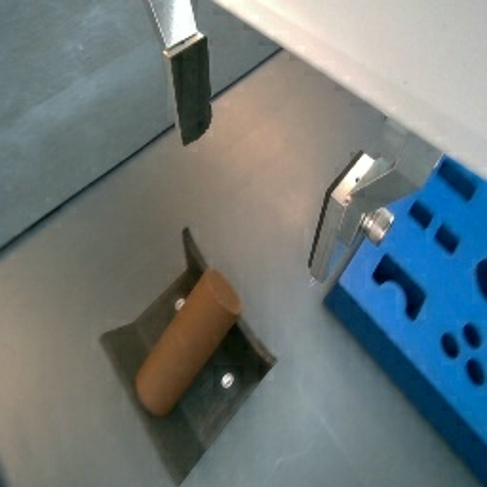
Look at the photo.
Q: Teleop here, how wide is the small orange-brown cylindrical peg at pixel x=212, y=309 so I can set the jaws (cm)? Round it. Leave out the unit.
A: 4
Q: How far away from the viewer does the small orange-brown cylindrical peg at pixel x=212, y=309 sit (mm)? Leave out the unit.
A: 231
